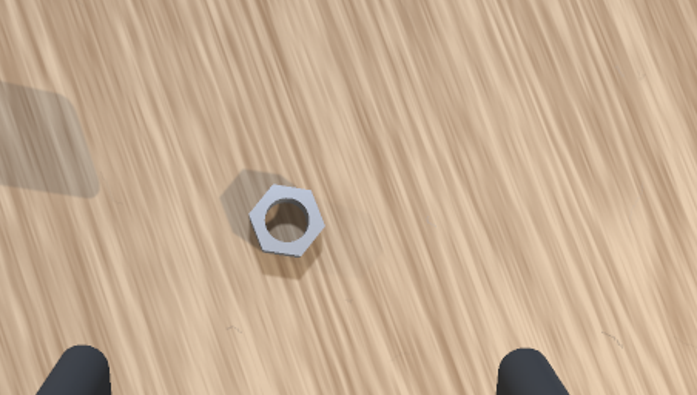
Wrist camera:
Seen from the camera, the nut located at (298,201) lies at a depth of 0.211 metres.
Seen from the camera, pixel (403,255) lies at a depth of 0.223 metres.
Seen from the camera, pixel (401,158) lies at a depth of 0.227 metres.
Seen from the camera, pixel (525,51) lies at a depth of 0.237 metres.
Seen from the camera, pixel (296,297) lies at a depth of 0.217 metres.
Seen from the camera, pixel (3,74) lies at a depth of 0.214 metres.
